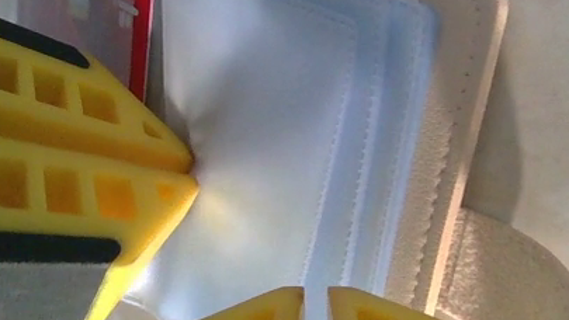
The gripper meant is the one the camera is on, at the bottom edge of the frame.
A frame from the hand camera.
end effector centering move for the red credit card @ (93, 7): Left 67 mm / up 27 mm
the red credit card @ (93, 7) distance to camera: 166 mm
